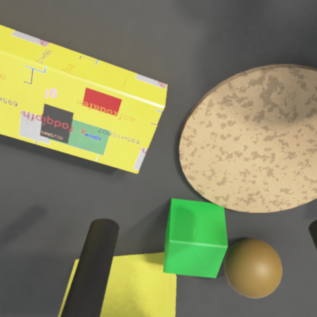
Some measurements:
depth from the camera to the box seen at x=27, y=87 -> Around 14.6cm.
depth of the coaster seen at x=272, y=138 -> Around 17.5cm.
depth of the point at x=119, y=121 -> Around 15.3cm.
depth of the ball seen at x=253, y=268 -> Around 20.8cm.
